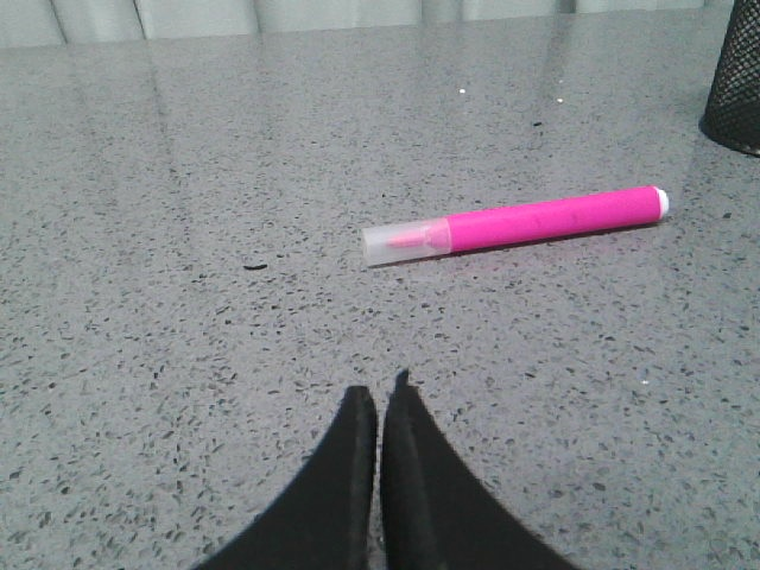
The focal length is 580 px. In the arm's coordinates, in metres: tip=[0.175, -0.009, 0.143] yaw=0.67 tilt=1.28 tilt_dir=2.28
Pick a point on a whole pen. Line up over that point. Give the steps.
Whole pen: at (521, 223)
Where the gripper would land: (394, 539)
Offset right in the picture ≈ 0.054 m
Offset up in the picture ≈ 0.123 m
Picture right, in the arm's axes = (cos(yaw), sin(yaw)) = (cos(0.67), sin(0.67)) = (0.784, 0.621)
Picture up, in the arm's axes = (-sin(yaw), cos(yaw)) = (-0.621, 0.784)
Move = offset right × picture right + offset up × picture up = 0.054 × (0.784, 0.621) + 0.123 × (-0.621, 0.784) = (-0.034, 0.130) m
New position = tip + move = (0.175, -0.009) + (-0.034, 0.130) = (0.141, 0.121) m
Length of the move = √((-0.034)² + 0.130²) = 0.134 m
Lined up before moving (within 0.02 m)? 0.134 ≥ 0.02, so no
